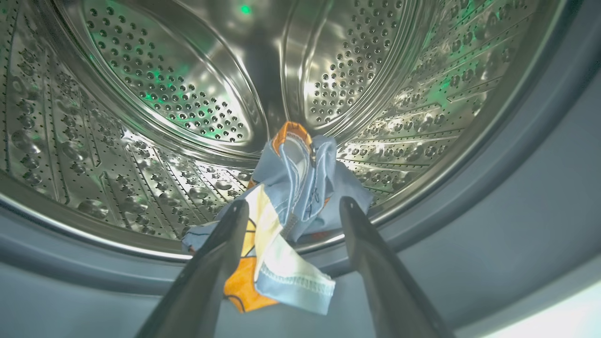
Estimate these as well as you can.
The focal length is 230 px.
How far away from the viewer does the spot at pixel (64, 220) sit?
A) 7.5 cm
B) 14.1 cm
B
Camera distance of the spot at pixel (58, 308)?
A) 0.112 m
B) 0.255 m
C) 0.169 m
A
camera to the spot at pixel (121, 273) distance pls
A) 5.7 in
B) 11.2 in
A
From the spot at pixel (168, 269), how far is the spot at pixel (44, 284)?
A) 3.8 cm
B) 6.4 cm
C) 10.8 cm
B
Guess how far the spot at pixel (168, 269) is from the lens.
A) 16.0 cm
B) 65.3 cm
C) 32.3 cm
A
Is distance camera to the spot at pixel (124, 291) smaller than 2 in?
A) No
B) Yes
A
